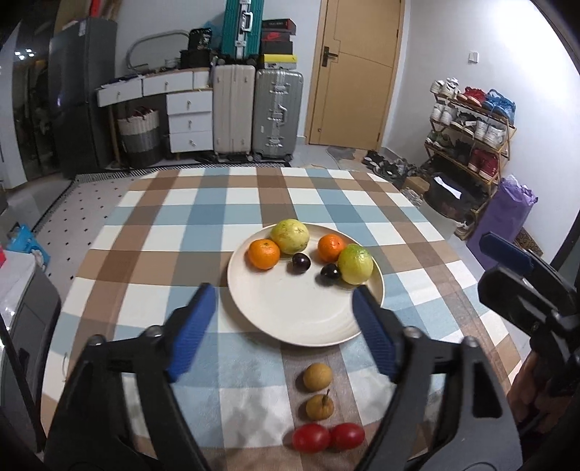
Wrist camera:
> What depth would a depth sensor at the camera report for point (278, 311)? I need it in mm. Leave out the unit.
277
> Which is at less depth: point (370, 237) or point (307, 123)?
point (370, 237)
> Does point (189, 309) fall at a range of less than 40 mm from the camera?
No.
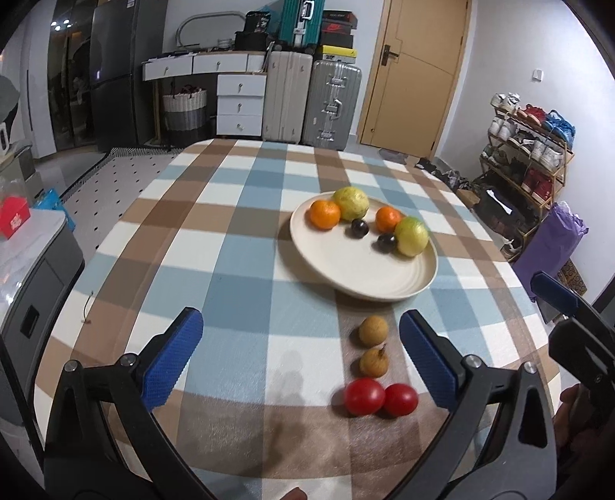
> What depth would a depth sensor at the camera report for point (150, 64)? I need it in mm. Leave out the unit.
1273
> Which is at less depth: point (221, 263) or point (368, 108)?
point (221, 263)
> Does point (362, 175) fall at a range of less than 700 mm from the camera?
Yes.
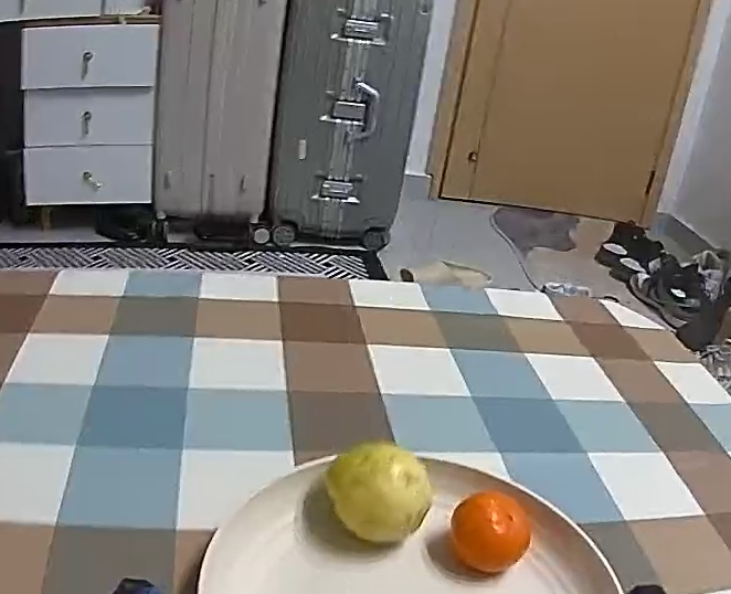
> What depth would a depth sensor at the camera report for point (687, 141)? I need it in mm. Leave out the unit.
2604
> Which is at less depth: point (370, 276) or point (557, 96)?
point (370, 276)
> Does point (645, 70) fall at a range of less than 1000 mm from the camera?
No.
